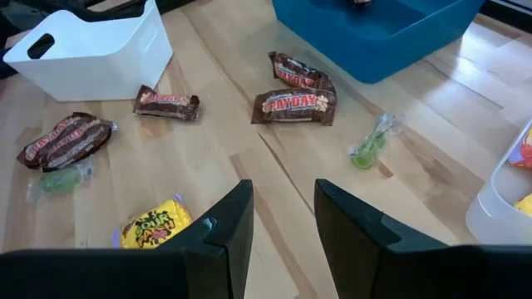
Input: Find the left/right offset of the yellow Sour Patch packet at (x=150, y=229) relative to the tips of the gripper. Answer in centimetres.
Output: 11.6cm to the left
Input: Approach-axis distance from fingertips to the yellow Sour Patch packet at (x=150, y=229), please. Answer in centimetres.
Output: 11.0cm
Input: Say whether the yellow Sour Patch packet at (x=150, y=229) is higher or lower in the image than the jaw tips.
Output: lower
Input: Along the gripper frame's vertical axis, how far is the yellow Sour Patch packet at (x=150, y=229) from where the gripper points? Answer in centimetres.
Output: 10.2cm down
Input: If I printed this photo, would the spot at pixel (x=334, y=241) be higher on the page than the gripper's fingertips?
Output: no
